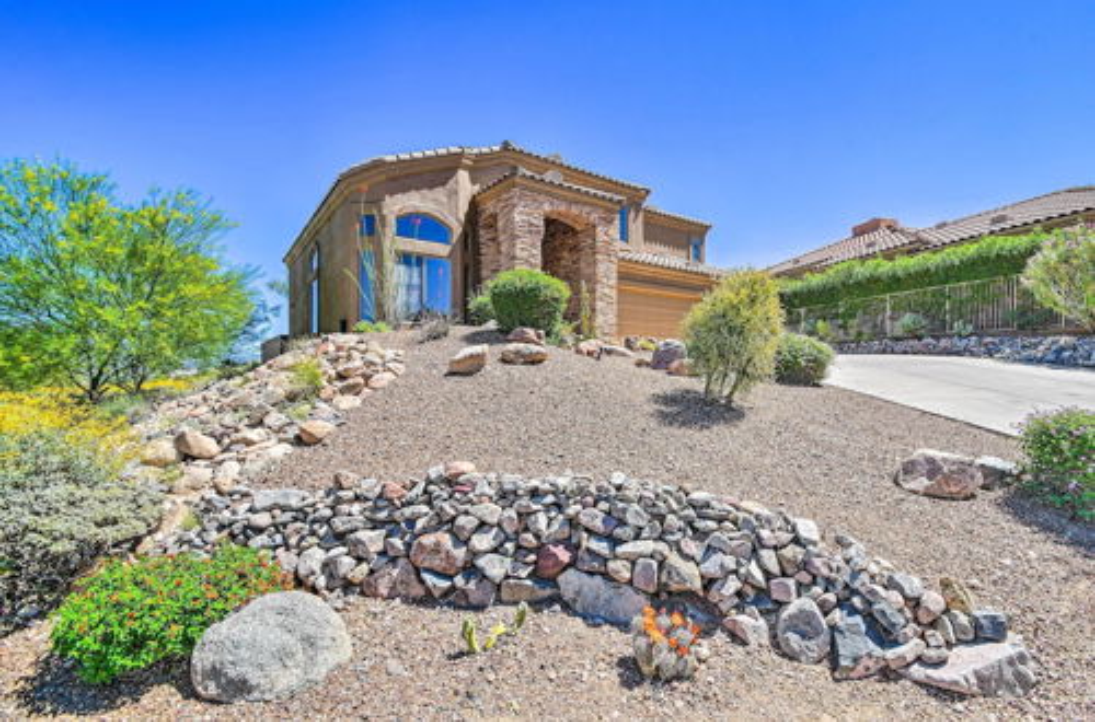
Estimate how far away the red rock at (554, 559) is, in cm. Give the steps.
Opposite edges: (536, 560), (572, 560)
Physical size ≈ 29.4 cm
Apparent size = 572 − 536 = 36 px
Focal length ≈ 480 px
Depth = focal length × physical size ÷ apparent size = 480 × 29.4 ÷ 36 = 392.0 cm
